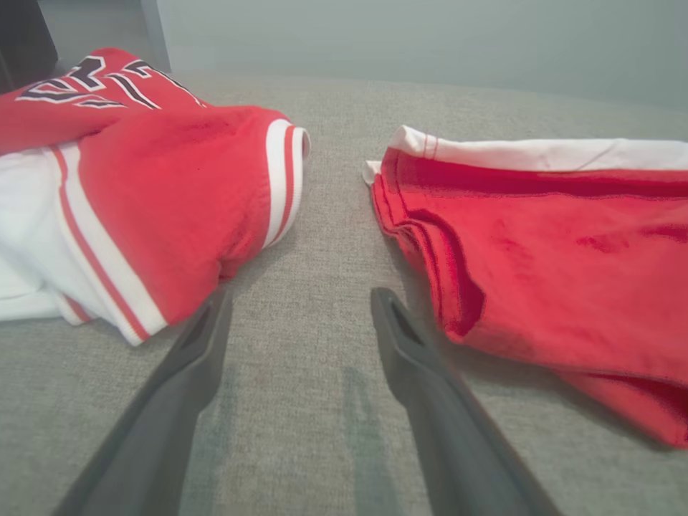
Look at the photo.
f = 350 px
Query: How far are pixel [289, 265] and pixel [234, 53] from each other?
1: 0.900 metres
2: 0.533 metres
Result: 2
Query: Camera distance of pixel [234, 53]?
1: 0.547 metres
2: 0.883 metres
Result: 1
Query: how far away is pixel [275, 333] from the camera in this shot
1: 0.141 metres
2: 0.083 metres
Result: 1
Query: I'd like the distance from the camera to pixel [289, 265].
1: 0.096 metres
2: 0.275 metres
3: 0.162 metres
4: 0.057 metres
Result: 3
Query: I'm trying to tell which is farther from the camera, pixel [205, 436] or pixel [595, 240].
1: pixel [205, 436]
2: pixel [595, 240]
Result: 2
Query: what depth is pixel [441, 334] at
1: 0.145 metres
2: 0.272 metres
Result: 1
